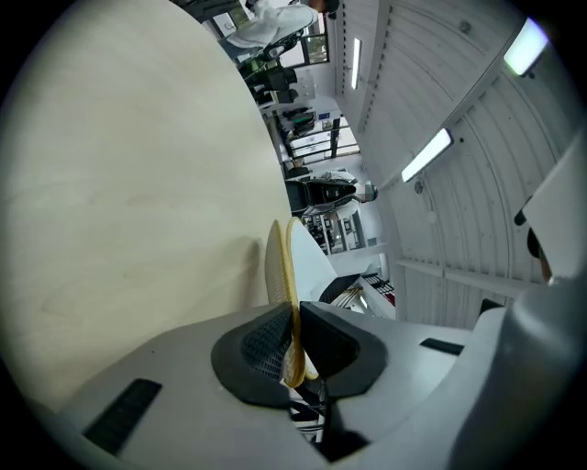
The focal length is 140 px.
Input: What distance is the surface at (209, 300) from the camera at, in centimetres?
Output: Close to 14.7cm.
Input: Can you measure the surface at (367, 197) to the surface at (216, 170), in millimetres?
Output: About 1447mm, straight-line.
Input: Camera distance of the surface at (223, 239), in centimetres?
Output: Roughly 20.5cm from the viewpoint.
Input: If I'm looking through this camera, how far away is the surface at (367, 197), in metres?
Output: Somewhere near 1.322m.
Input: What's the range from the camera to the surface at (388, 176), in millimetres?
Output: I'd say 2689mm.
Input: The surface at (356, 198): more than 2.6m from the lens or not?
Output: Nope.
